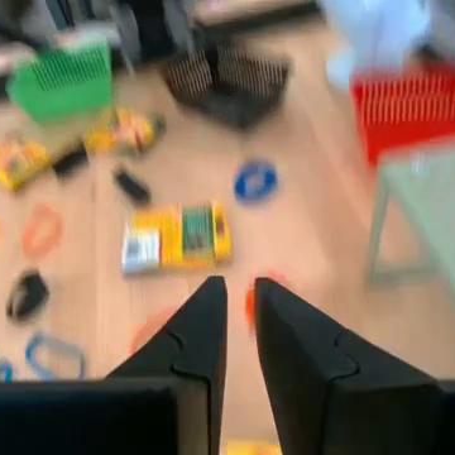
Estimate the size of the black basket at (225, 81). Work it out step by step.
Actual size ≈ 16.7 cm
Edges: (167, 65), (280, 99)
Size in pixels = √((280 - 167)² + (99 - 65)²) = 118 px
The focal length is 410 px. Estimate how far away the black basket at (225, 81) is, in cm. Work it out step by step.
Distance from the camera = focal length × actual size / size in pixels = 410 × 16.7 / 118 = 58.0 cm
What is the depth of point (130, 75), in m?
0.68
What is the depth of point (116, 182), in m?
0.51
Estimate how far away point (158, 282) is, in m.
0.42
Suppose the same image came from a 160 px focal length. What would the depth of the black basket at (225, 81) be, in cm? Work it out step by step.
Distance from the camera = focal length × actual size / size in pixels = 160 × 16.7 / 118 = 22.6 cm
